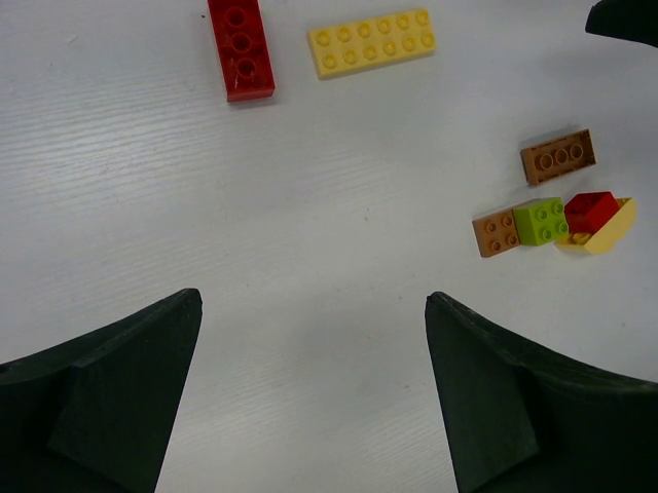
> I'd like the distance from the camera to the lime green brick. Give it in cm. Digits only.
31.2
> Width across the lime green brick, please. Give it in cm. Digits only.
3.6
